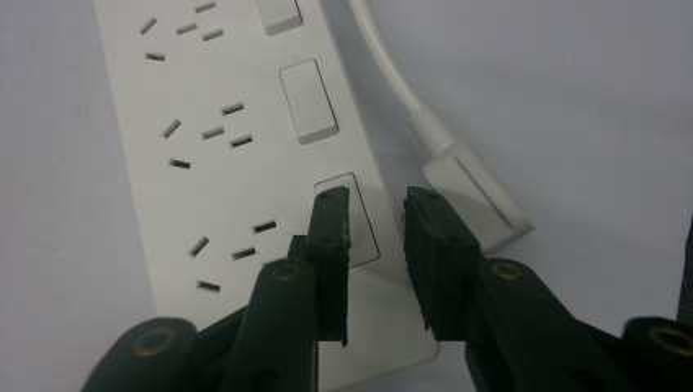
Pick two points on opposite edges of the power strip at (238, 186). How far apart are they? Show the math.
Actual size ≈ 8.3 cm
Edges: (138, 218), (368, 147)
Size in pixels = sqrt((368 - 138)^2 + (218 - 147)^2) = 241 px
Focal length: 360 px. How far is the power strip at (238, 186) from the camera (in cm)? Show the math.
Depth = focal length * actual size / size in pixels = 360 * 8.3 / 241 = 12.4 cm
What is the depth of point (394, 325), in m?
0.106
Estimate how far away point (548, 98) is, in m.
0.143
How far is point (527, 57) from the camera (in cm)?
14.7
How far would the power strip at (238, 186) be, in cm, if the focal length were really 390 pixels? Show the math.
Depth = focal length * actual size / size in pixels = 390 * 8.3 / 241 = 13.4 cm
